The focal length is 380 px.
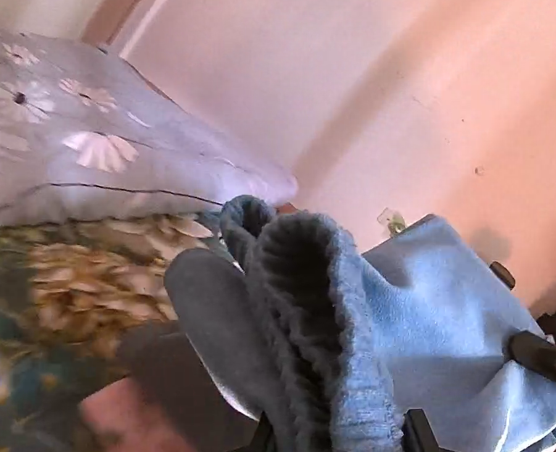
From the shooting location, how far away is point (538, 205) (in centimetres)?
147.4

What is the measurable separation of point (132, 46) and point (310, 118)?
1907 mm

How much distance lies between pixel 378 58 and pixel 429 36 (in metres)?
0.300

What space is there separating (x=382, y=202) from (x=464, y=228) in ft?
1.388

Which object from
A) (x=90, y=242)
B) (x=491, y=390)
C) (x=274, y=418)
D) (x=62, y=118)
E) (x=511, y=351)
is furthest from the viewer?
(x=62, y=118)

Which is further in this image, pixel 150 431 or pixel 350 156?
pixel 350 156

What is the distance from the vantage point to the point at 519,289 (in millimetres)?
1504

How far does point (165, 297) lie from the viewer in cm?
42.2

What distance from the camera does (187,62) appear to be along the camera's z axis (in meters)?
2.502

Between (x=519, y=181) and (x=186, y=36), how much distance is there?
2373mm

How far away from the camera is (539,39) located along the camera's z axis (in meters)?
1.436

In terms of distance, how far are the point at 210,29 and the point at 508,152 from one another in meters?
2.054

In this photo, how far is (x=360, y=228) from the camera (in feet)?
6.181

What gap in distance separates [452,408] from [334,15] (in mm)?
2273

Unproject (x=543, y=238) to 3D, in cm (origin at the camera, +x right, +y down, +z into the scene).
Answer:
(121.3, -0.7, 145.9)

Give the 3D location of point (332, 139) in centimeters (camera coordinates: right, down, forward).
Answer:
(27.4, -46.1, 196.5)

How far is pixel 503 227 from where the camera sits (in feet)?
5.087

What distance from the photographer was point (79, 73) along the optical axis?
842 mm

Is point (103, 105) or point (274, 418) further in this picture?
point (103, 105)

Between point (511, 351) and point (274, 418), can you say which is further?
point (511, 351)

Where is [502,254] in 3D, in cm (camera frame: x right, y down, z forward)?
(103.2, 9.3, 155.0)

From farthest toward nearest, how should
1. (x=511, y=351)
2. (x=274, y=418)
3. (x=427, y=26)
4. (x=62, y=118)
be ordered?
1. (x=427, y=26)
2. (x=62, y=118)
3. (x=511, y=351)
4. (x=274, y=418)

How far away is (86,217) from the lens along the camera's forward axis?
17.37 inches
